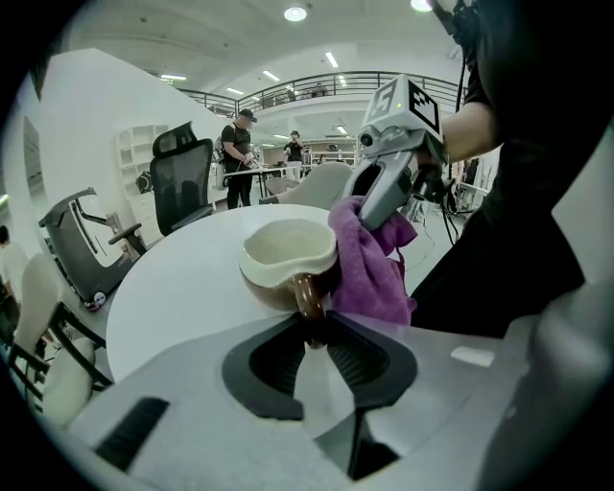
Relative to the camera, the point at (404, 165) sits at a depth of 12.5 centimetres.
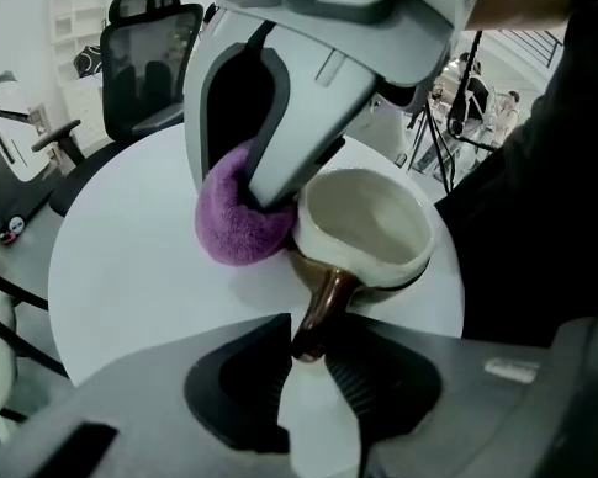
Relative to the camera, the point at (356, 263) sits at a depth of 8.4 centimetres.
